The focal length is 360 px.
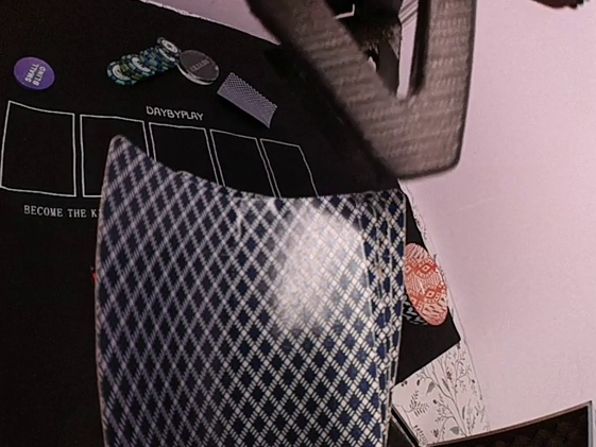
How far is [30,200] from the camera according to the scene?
0.765 feet

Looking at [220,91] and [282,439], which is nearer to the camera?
[282,439]

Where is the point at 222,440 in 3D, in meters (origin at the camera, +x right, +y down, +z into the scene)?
(-0.014, 0.041, 0.059)

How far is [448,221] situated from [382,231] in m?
0.618

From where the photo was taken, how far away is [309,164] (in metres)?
0.511

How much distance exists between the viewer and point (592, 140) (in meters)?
0.446

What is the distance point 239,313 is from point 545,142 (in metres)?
0.636

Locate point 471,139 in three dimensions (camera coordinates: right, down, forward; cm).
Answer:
(32.1, -15.6, 60.9)

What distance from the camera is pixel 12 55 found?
0.259m

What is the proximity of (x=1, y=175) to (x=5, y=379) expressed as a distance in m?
0.156

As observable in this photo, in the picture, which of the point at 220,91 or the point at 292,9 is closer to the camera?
the point at 292,9

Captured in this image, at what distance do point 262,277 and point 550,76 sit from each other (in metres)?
0.670

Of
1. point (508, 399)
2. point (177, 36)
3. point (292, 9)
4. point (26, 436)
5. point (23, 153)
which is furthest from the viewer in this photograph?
point (508, 399)

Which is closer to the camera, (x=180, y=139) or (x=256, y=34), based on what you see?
(x=180, y=139)

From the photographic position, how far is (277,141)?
0.486m

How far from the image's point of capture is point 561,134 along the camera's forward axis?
48.6cm

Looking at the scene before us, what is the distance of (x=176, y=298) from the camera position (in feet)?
0.205

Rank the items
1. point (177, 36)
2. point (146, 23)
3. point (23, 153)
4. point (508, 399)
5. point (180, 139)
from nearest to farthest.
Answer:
point (23, 153) → point (180, 139) → point (146, 23) → point (177, 36) → point (508, 399)

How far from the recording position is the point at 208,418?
5.9 centimetres

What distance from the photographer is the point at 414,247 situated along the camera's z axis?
0.493 metres

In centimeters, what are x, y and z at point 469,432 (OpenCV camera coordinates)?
(28.5, 34.0, 48.1)

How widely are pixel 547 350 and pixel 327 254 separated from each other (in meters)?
0.615
